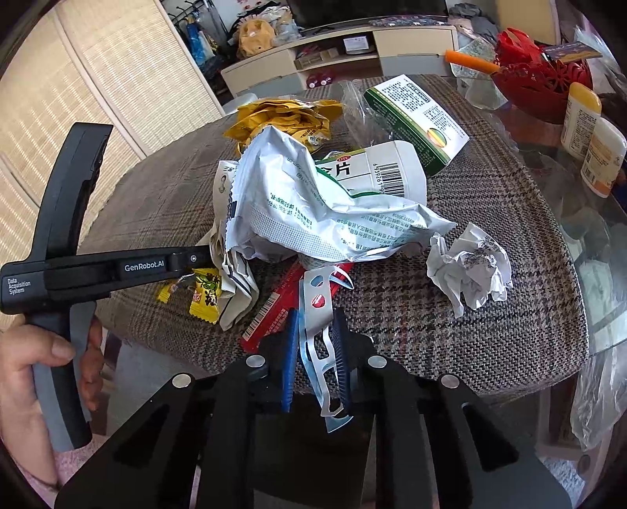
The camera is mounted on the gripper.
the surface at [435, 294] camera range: 13.4 cm.
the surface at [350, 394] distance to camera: 6.6 cm.
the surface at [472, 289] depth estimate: 11.9 cm.
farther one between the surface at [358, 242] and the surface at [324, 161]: The surface at [324, 161].
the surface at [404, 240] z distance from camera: 12.9 cm.
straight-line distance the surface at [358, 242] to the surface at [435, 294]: 6.1 cm.
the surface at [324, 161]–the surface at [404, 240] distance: 7.8 cm.
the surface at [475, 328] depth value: 11.4 cm.
